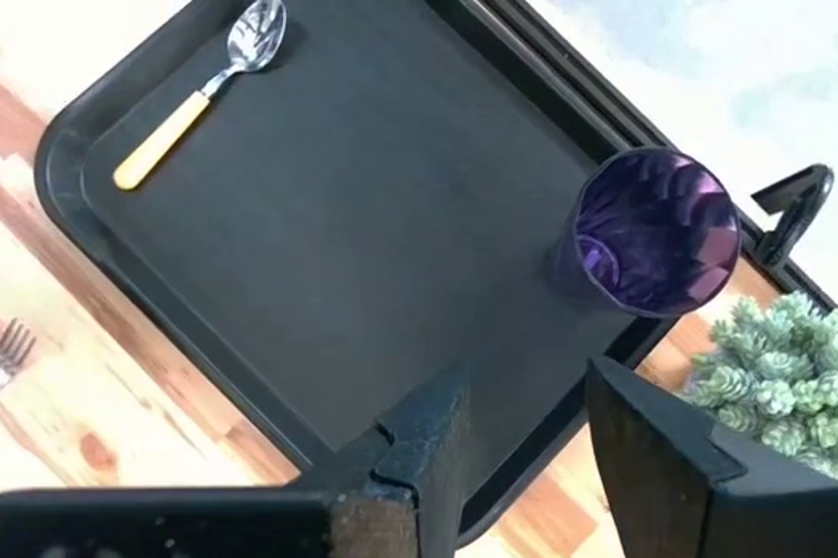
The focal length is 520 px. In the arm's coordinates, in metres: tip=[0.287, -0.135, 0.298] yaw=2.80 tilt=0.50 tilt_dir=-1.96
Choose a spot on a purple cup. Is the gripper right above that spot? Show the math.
Purple cup: at (643, 253)
Spot straight below the gripper: (490, 366)
Error right in the image ≈ 0.110 m
Error up in the image ≈ 0.082 m
Image right, in the arm's axes = (cos(yaw), sin(yaw)) = (cos(2.80), sin(2.80)) = (-0.942, 0.335)
Image up, in the arm's axes = (-sin(yaw), cos(yaw)) = (-0.335, -0.942)
Move = error right × image right + error up × image up = 0.110 × (-0.942, 0.335) + 0.082 × (-0.335, -0.942) = (-0.131, -0.040) m
Goal = tip + move = (0.287, -0.135) + (-0.131, -0.040) = (0.156, -0.175) m
Distance to move = √((-0.131)² + (-0.040)²) = 0.137 m
Lined up (within 0.02 m)? 0.137 ≥ 0.02, so no
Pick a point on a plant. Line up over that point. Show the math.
Plant: at (803, 386)
Spot straight below the gripper: (490, 366)
Error right in the image ≈ 0.177 m
Error up in the image ≈ -0.011 m
Image right, in the arm's axes = (cos(yaw), sin(yaw)) = (cos(2.80), sin(2.80)) = (-0.942, 0.335)
Image up, in the arm's axes = (-sin(yaw), cos(yaw)) = (-0.335, -0.942)
Move = error right × image right + error up × image up = 0.177 × (-0.942, 0.335) + (-0.011) × (-0.335, -0.942) = (-0.163, 0.070) m
Goal = tip + move = (0.287, -0.135) + (-0.163, 0.070) = (0.124, -0.065) m
Distance to move = √((-0.163)² + 0.070²) = 0.177 m
Lined up before moving (within 0.02 m)? 0.177 ≥ 0.02, so no
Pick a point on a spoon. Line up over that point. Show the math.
Spoon: at (256, 34)
Spot straight below the gripper: (490, 366)
Error right in the image ≈ -0.194 m
Error up in the image ≈ 0.272 m
Image right, in the arm's axes = (cos(yaw), sin(yaw)) = (cos(2.80), sin(2.80)) = (-0.942, 0.335)
Image up, in the arm's axes = (-sin(yaw), cos(yaw)) = (-0.335, -0.942)
Move = error right × image right + error up × image up = -0.194 × (-0.942, 0.335) + 0.272 × (-0.335, -0.942) = (0.092, -0.321) m
Goal = tip + move = (0.287, -0.135) + (0.092, -0.321) = (0.379, -0.456) m
Distance to move = √(0.092² + (-0.321)²) = 0.334 m
Lined up before moving (within 0.02 m)? 0.334 ≥ 0.02, so no
